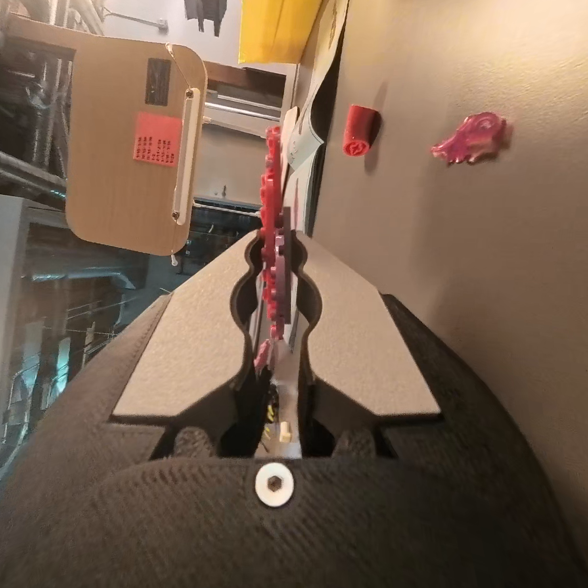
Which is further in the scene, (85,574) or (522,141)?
(522,141)

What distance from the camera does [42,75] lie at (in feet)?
8.264

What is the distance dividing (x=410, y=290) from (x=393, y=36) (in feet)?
0.494

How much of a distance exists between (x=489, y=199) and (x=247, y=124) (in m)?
4.592

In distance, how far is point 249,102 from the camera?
4.169 m

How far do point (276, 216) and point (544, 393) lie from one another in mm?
96

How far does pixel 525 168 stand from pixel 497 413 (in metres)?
0.065

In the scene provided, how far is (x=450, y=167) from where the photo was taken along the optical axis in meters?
0.116

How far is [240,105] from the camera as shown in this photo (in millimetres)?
4142

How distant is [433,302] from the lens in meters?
0.119

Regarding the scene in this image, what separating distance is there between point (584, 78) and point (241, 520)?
11.5 centimetres

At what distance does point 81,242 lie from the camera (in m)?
4.309

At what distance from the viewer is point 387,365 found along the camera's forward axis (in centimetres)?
7.7

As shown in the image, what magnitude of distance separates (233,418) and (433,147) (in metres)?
0.116

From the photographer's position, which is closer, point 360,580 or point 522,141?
point 360,580

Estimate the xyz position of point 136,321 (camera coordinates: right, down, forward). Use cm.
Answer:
(-4.3, 0.7, 8.5)

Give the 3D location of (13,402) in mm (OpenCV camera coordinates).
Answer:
(-2868, 1086, 3231)

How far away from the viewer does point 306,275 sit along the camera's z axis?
0.105m

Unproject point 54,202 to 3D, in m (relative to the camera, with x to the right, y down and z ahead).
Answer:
(-2.520, -0.969, 3.161)

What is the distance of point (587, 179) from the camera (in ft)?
0.236
